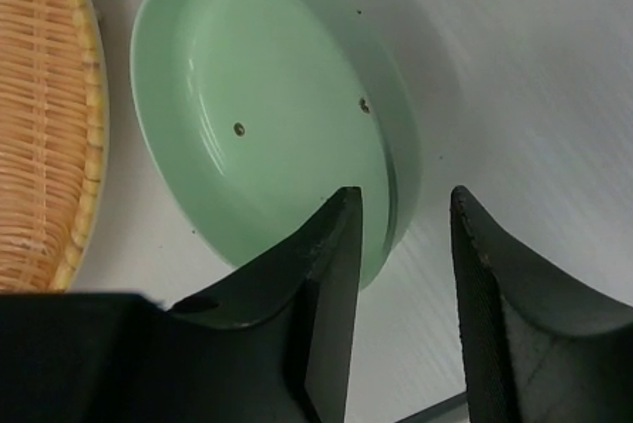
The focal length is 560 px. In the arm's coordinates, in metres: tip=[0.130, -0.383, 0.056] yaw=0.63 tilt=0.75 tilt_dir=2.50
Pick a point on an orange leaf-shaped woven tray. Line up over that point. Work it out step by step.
Orange leaf-shaped woven tray: pixel (19, 63)
Spot straight below the gripper: (438, 165)
Gap right in the image ≈ -0.174 m
Gap up in the image ≈ 0.035 m
Image right, in the arm's axes = (cos(yaw), sin(yaw)) = (cos(0.63), sin(0.63)) = (0.808, 0.589)
Image up, in the arm's axes = (-sin(yaw), cos(yaw)) = (-0.589, 0.808)
Move = gap right × image right + gap up × image up = -0.174 × (0.808, 0.589) + 0.035 × (-0.589, 0.808) = (-0.161, -0.074) m
Target = tip + move = (0.130, -0.383) + (-0.161, -0.074) = (-0.031, -0.457) m
Distance to move = √((-0.161)² + (-0.074)²) = 0.177 m
Already lined up (within 0.02 m)? 0.177 ≥ 0.02, so no
